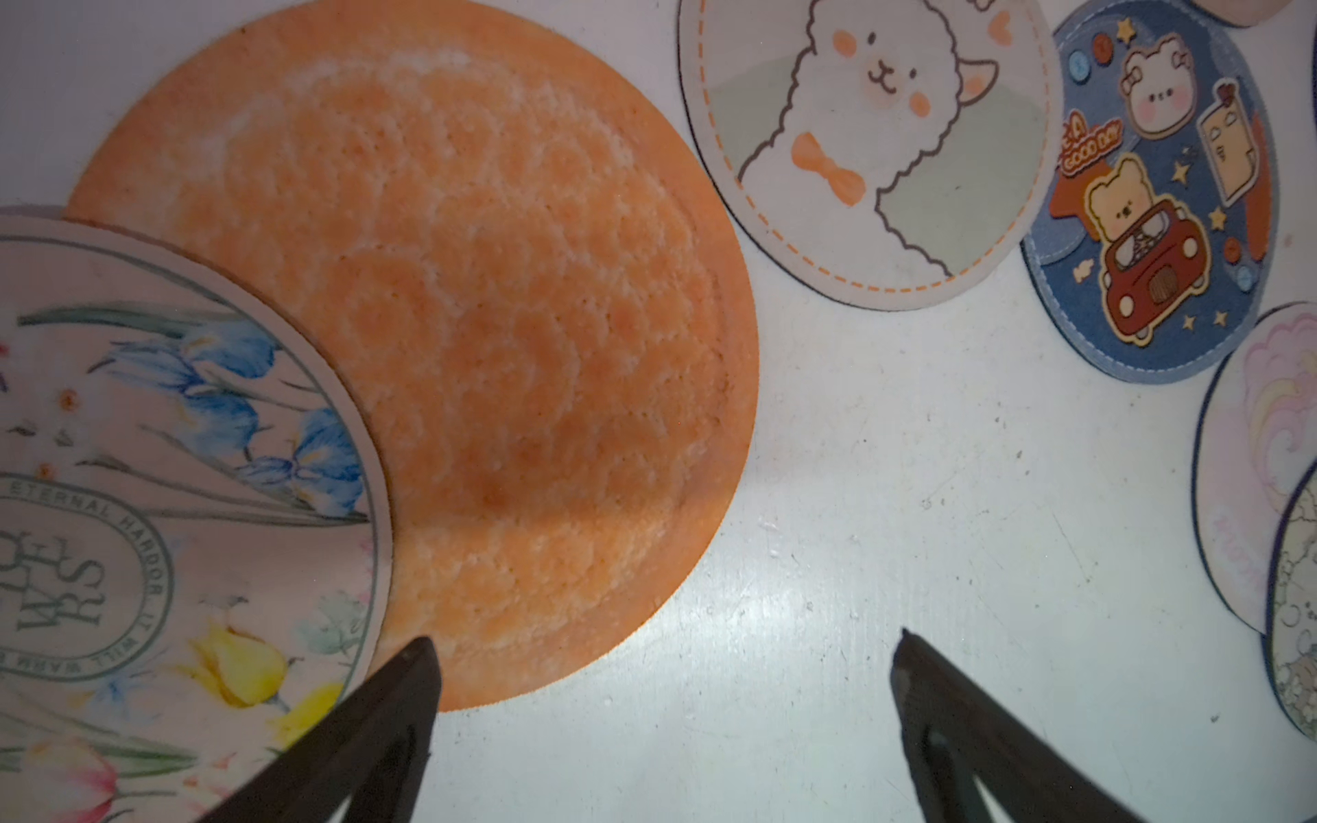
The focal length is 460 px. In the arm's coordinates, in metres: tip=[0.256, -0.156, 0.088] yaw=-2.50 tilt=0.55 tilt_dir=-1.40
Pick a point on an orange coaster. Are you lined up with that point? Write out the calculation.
Orange coaster: at (400, 158)
Spot straight below the gripper: (604, 559)
Offset right in the picture ≈ -0.065 m
Offset up in the picture ≈ 0.125 m
Picture right, in the arm's axes = (cos(yaw), sin(yaw)) = (cos(-2.50), sin(-2.50)) = (-0.801, -0.598)
Picture up, in the arm's axes = (-sin(yaw), cos(yaw)) = (0.598, -0.801)
Move = offset right · picture right + offset up · picture up = -0.065 · (-0.801, -0.598) + 0.125 · (0.598, -0.801) = (0.127, -0.061) m
New position = tip + move = (0.256, -0.156) + (0.127, -0.061) = (0.383, -0.217) m
Length of the move = √(0.127² + (-0.061)²) = 0.141 m
Lined up (within 0.02 m)? 0.141 ≥ 0.02, so no
